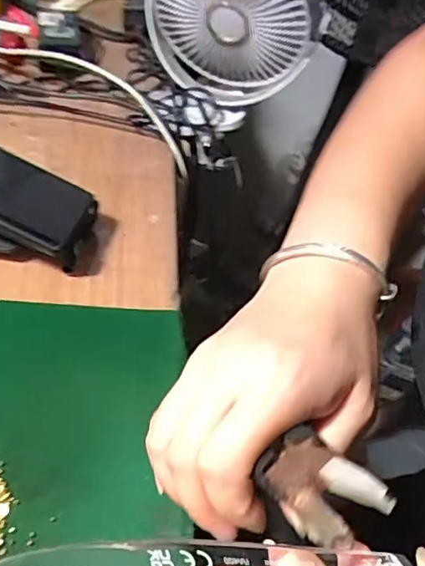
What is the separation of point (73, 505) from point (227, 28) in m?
0.449

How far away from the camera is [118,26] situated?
2.322 feet

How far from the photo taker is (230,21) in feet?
1.792

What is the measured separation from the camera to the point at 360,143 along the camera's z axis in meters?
0.321

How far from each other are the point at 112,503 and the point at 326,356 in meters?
0.159

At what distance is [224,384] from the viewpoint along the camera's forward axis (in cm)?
19.8

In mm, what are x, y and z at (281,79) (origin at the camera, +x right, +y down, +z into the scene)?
(57, -178, 584)

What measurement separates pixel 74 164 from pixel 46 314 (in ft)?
0.597

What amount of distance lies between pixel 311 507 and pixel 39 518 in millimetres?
176

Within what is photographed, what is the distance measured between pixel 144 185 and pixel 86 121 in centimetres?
10.9

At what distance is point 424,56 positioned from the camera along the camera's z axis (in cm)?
33.3

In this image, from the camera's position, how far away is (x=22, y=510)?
262 mm

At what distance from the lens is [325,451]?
169mm

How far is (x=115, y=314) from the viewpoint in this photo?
386mm

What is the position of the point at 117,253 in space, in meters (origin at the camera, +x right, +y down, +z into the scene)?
(-0.077, -0.020, 0.437)

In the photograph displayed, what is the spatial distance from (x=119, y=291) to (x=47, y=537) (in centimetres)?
20.1

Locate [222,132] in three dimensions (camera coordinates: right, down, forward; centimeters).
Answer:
(0.3, -13.9, 59.3)

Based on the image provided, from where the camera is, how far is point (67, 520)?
26.4 cm
